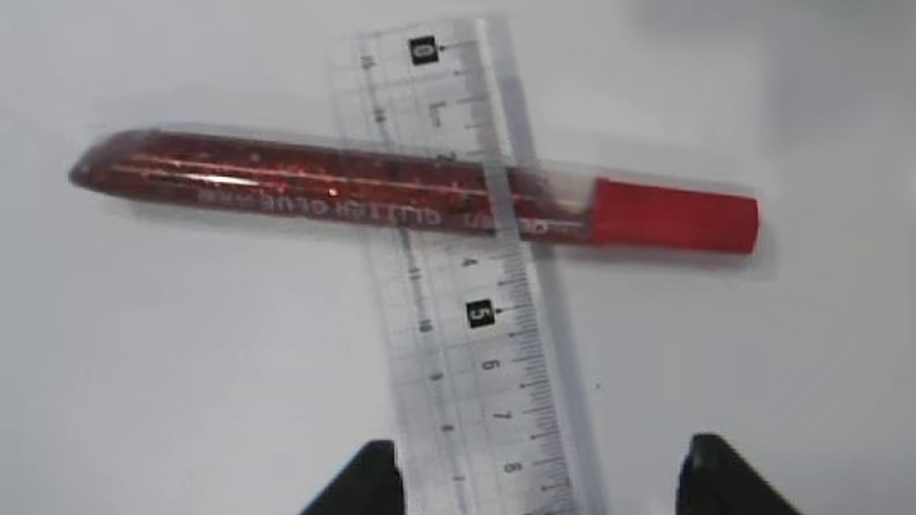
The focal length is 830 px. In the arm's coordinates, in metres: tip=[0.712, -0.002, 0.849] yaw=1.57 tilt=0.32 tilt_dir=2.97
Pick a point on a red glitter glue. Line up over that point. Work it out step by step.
Red glitter glue: at (408, 199)
Going straight down, the gripper lands at: (520, 390)
Offset right in the picture: about -0.021 m
Offset up in the picture: about 0.037 m
Picture right, in the arm's axes = (cos(yaw), sin(yaw)) = (cos(1.57), sin(1.57)) = (0.001, 1.000)
Picture up, in the arm's axes = (-sin(yaw), cos(yaw)) = (-1.000, 0.001)
Move = offset right * picture right + offset up * picture up = -0.021 * (0.001, 1.000) + 0.037 * (-1.000, 0.001) = (-0.037, -0.021) m
Goal = tip + move = (0.712, -0.002) + (-0.037, -0.021) = (0.675, -0.023) m
Distance to move = sqrt((-0.037)^2 + (-0.021)^2) = 0.043 m
Already lined up (within 0.02 m)? 0.043 >= 0.02, so no
